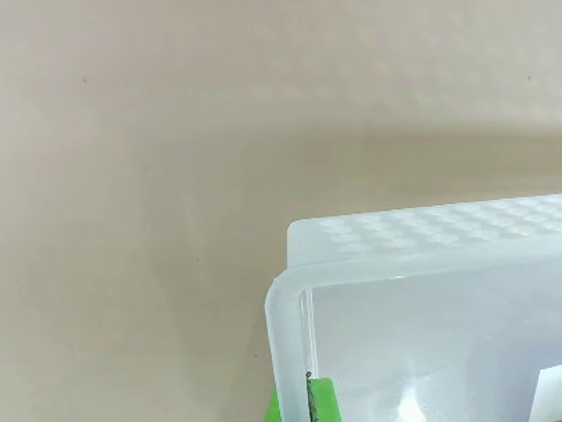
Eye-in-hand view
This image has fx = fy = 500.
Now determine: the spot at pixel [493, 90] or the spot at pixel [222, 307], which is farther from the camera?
The spot at pixel [222, 307].
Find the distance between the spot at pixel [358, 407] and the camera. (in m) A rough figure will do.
0.21 m.
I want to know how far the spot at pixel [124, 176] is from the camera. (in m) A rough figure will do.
0.21 m.
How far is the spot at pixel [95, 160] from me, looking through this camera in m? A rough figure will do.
0.21 m.
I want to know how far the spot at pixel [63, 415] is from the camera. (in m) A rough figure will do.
0.25 m.
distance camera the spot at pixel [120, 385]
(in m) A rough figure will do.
0.24 m.
